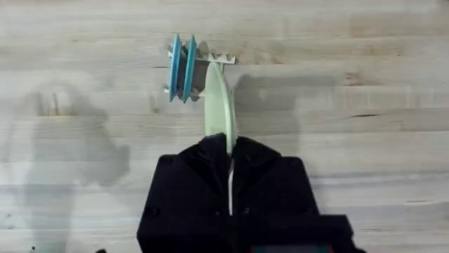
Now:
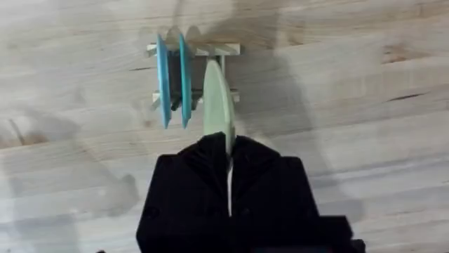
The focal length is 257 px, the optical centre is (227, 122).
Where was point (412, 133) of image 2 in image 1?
[374, 148]
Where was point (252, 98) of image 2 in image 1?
[241, 100]
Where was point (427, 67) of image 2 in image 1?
[380, 93]
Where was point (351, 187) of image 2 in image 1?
[323, 195]
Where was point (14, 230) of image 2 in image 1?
[21, 193]
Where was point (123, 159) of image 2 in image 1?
[130, 139]
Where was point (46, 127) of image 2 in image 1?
[78, 103]
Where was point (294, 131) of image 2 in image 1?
[273, 133]
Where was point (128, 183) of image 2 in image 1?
[129, 161]
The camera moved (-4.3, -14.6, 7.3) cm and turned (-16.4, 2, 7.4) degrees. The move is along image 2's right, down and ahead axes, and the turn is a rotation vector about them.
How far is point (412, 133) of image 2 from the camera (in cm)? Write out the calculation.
Same point in image 1: (374, 148)
Lens distortion: small
Without the rotation = (374, 148) rotated by (16.4, -2, -7.4) degrees = (363, 55)
Shift in y = 55 - 133 = -78 px
Pixels from centre = 55 - 122 = -67 px
Depth = (focal length × move down - pixels from centre × move ahead) / shift = (257 × (-14.6) - (-67) × 7.3) / (-78) = (-3752.2 - (-489.1)) / (-78) = -3263.1 / (-78) = 41.8 cm
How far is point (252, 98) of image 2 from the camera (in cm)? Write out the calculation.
Same point in image 1: (241, 100)
Lens distortion: small
Without the rotation = (241, 100) rotated by (16.4, -2, -7.4) degrees = (224, 21)
Shift in y = 21 - 98 = -77 px
Pixels from centre = 21 - 122 = -101 px
Depth = (focal length × move down - pixels from centre × move ahead) / shift = (257 × (-14.6) - (-101) × 7.3) / (-77) = (-3752.2 - (-737.3)) / (-77) = -3014.9 / (-77) = 39.2 cm
